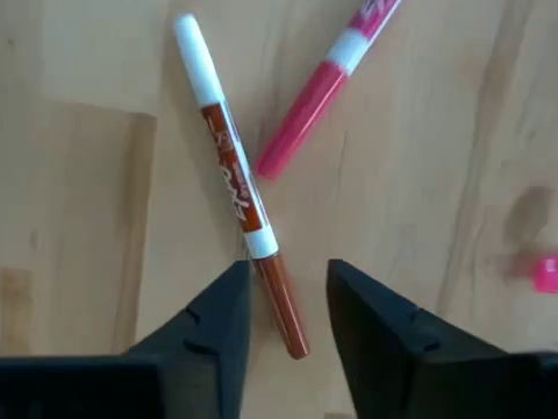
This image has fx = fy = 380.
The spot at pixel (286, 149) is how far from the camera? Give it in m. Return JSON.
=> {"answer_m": 0.137}
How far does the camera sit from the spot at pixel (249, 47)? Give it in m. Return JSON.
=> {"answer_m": 0.135}
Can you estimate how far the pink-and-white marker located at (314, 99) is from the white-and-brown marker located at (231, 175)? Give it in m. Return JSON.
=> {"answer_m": 0.039}
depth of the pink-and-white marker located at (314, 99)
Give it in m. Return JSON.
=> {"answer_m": 0.133}
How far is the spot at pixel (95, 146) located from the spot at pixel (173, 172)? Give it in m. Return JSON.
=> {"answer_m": 0.030}
